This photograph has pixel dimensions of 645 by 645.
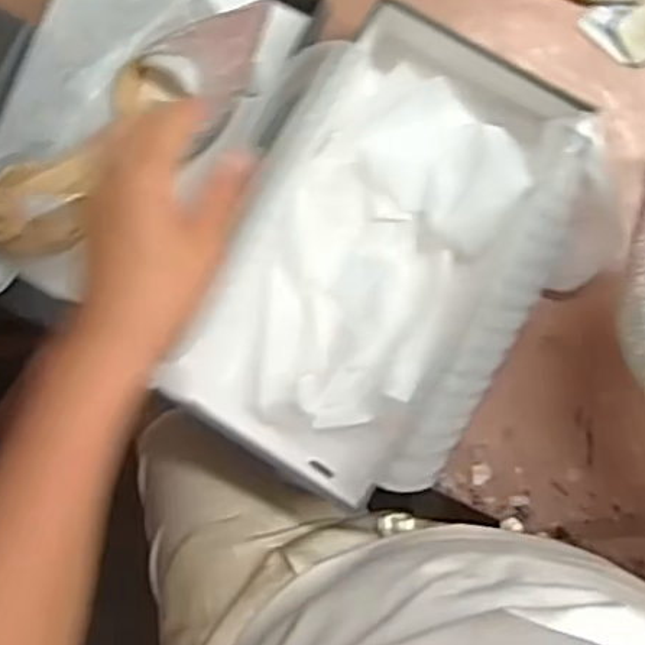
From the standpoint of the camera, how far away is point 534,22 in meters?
0.61

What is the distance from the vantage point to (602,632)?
0.42m

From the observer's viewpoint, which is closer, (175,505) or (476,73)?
(476,73)

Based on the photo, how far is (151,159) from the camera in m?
0.41

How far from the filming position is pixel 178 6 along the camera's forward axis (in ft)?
1.97

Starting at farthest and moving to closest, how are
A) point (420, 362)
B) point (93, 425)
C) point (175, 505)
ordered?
point (175, 505), point (420, 362), point (93, 425)

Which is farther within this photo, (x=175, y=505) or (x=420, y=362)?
(x=175, y=505)

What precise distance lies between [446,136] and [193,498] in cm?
31.3

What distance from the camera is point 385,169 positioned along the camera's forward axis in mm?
566

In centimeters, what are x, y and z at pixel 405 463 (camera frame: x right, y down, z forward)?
(5.1, 8.5, 55.3)

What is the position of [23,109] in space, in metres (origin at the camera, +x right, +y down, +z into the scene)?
(-0.208, -0.148, 0.586)

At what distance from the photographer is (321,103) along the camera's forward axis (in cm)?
54.0

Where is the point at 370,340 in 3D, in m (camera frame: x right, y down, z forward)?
(0.031, 0.010, 0.568)

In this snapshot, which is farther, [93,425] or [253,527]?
[253,527]

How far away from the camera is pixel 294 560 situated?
56.5 cm

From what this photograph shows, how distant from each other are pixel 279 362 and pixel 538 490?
0.668 ft

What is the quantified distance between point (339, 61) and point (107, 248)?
22.0cm

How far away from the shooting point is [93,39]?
0.59 m

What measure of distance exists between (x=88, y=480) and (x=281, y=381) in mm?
213

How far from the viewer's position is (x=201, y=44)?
0.60 m

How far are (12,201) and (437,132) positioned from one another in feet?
0.92

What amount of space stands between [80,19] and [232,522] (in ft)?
1.19

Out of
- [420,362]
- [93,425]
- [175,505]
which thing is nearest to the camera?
[93,425]
